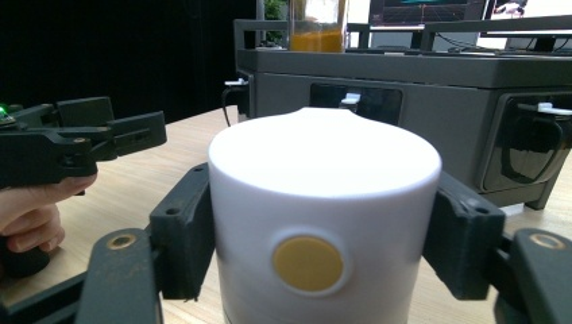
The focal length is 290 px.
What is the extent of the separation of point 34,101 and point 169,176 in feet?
3.383

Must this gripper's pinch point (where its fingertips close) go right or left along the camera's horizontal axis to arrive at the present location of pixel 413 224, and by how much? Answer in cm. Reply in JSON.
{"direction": "right", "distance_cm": 2.1}

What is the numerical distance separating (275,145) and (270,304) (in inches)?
1.58

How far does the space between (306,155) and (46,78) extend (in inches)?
54.25

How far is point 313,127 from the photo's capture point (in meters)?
0.091

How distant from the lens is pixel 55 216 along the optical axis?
221 mm

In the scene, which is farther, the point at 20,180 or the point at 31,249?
the point at 31,249

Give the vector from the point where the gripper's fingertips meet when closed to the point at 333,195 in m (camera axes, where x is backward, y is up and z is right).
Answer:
(0.053, 0.000, 0.001)

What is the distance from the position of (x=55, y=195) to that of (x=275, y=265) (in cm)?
19.0

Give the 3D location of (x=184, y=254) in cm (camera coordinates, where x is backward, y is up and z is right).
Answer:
(-7.2, -2.3, -2.5)

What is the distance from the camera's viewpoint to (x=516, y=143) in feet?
0.704

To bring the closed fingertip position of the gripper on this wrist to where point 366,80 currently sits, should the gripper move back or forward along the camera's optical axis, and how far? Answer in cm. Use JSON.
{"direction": "forward", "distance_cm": 10.9}

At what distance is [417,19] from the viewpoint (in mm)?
1703

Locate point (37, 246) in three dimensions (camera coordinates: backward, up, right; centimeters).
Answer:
(-21.7, -6.3, -18.5)

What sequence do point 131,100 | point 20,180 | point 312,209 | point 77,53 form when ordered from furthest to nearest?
point 131,100 > point 77,53 > point 20,180 > point 312,209

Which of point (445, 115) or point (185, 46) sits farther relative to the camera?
point (185, 46)

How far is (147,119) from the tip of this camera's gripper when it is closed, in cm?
15.6

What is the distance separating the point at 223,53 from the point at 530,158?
1.567 m

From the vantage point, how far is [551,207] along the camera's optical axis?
280mm

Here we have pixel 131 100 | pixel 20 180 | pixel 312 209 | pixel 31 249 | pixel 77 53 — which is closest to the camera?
pixel 312 209

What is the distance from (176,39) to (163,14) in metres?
0.134

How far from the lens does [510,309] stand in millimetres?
64

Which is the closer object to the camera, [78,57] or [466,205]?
[466,205]

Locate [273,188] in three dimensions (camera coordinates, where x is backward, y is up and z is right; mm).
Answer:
(-61, -5, -3)

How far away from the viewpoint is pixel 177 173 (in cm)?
38.8

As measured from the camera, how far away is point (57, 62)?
1.109 meters

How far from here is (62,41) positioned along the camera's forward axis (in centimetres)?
111.6
